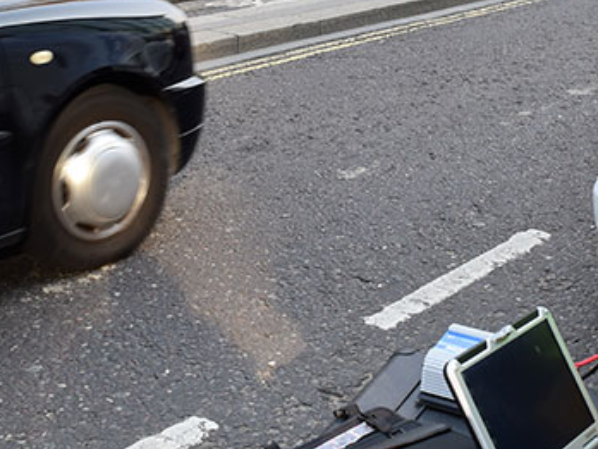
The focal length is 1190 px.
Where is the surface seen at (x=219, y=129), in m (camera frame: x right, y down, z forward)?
(-0.46, -0.55, 6.87)

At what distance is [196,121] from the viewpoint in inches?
200

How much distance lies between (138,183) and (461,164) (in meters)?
2.04

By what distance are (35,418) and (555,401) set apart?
5.62 ft

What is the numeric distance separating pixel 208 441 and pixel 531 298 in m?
1.55

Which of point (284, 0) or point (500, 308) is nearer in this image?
point (500, 308)

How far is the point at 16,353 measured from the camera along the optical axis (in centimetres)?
413

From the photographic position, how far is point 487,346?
105 inches

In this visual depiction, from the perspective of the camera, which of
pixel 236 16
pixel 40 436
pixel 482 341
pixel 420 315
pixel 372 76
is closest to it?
pixel 482 341

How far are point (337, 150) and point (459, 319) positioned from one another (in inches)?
86.6

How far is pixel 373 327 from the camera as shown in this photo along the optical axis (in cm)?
431

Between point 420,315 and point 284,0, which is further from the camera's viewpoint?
point 284,0

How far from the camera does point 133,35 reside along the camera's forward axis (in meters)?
4.69

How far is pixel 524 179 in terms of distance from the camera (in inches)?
234

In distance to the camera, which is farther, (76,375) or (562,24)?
(562,24)

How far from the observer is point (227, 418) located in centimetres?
370

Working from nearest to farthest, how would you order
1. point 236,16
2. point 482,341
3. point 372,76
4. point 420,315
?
1. point 482,341
2. point 420,315
3. point 372,76
4. point 236,16

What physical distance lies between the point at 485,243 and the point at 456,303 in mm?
674

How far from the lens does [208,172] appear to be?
609 cm

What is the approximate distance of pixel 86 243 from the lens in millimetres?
4694

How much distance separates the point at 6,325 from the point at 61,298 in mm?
275

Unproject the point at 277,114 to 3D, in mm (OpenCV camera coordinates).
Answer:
(-129, -667, 7207)

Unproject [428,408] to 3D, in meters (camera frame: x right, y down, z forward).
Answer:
(0.32, 0.45, 2.96)
